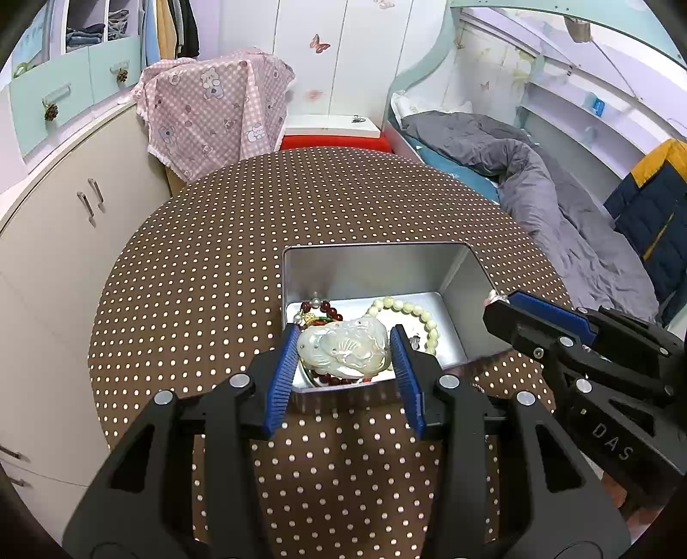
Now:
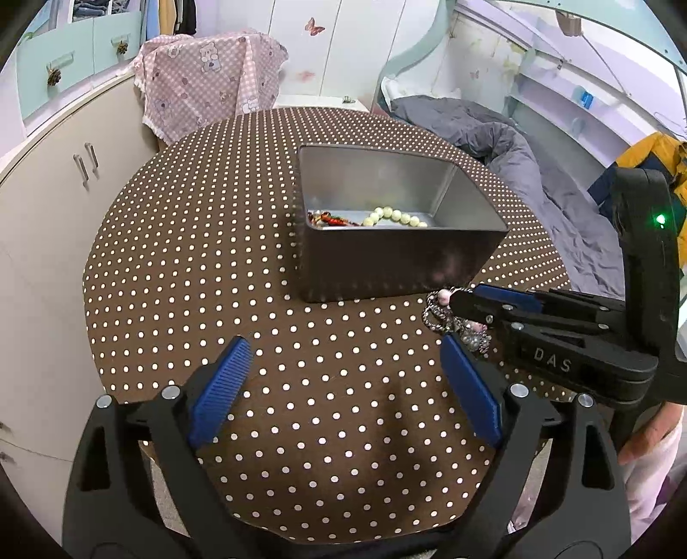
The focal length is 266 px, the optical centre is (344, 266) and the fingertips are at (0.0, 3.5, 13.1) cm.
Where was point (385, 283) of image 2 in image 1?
[383, 394]
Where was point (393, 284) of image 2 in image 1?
[391, 394]
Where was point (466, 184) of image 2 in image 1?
[476, 270]
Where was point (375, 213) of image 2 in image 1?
[374, 307]
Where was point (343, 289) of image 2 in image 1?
[336, 407]
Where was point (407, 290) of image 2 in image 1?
[403, 398]
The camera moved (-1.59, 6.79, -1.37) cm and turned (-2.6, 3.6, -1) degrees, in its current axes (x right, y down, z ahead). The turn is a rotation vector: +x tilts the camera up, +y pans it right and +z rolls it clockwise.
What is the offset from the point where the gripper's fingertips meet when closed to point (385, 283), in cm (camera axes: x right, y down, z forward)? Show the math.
Match in image 1: (383, 394)
Lens distortion: too large to triangulate
Depth ≈ 17.3 cm
Right of the camera = (x − centre x) × depth ÷ focal length = (385 − 344) × 17.3 ÷ 266 = 2.7 cm
Down from the camera = (y − centre y) × depth ÷ focal length = (283 − 266) × 17.3 ÷ 266 = 1.1 cm
Offset = (right, down, depth) − fingertips = (2.7, 1.1, 17.3) − (0.0, 3.5, 13.1) = (2.7, -2.4, 4.2) cm
Between the fingers? no
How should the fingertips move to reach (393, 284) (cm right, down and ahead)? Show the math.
Match in image 1: (391, 394)
Lens distortion: too large to triangulate
Depth ≈ 17.6 cm
Right of the camera = (x − centre x) × depth ÷ focal length = (393 − 344) × 17.6 ÷ 266 = 3.2 cm
Down from the camera = (y − centre y) × depth ÷ focal length = (284 − 266) × 17.6 ÷ 266 = 1.2 cm
Offset = (right, down, depth) − fingertips = (3.2, 1.2, 17.6) − (0.0, 3.5, 13.1) = (3.2, -2.3, 4.5) cm
Between the fingers? no
